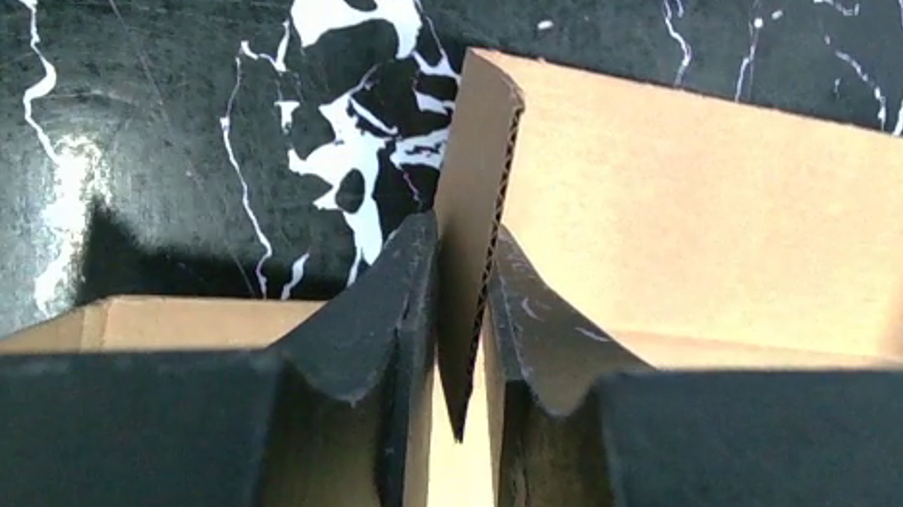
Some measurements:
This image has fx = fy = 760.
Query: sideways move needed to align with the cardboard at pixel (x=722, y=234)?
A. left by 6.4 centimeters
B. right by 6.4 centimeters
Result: B.
